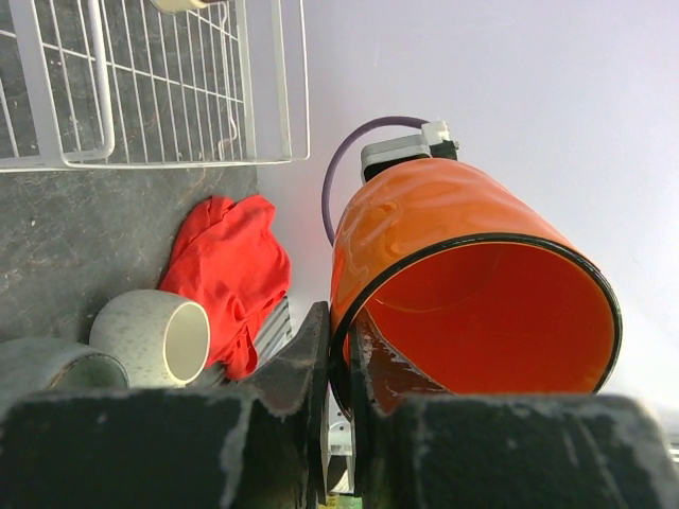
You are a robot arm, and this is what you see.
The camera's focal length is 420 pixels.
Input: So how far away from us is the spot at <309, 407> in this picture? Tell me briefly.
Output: About 67 mm.
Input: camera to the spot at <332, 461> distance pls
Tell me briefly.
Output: Approximately 1271 mm.
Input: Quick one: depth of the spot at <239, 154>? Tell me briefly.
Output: Approximately 679 mm.
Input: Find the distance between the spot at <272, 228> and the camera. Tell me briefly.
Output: 848 mm, roughly.
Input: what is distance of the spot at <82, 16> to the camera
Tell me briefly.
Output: Looks like 373 mm.
